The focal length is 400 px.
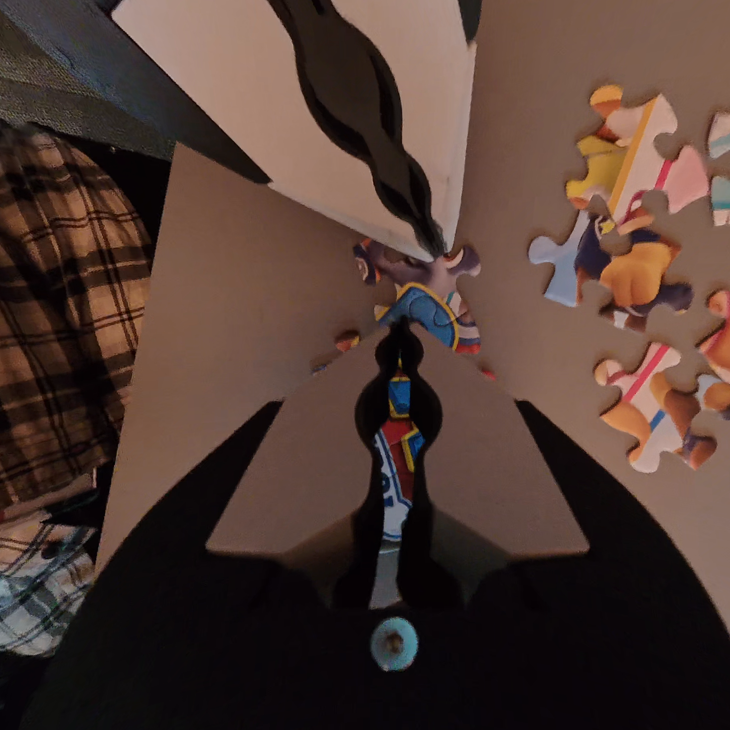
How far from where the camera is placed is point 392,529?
15.9 centimetres

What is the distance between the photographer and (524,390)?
0.483 ft

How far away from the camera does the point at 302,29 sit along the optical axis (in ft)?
0.51

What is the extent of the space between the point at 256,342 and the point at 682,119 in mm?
176

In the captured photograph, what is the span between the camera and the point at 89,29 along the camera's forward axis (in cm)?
7.9

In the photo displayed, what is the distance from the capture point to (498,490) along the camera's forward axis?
0.07 meters

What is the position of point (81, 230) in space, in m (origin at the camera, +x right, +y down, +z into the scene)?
(-0.194, -0.094, 0.300)

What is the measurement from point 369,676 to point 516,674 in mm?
17

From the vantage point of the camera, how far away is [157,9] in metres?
0.08

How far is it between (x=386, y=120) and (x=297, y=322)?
80mm

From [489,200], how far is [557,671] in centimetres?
14.2

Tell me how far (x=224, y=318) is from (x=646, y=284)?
0.527 ft

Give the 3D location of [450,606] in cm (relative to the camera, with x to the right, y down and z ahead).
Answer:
(3.5, 9.5, 15.6)

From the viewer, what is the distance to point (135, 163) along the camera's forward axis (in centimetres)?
33.7

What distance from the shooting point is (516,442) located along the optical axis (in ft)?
0.27

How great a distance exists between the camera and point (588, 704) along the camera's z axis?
43 mm

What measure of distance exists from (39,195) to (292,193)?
0.28 metres

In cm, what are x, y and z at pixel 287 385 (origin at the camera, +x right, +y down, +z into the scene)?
(-2.9, 0.8, 16.5)
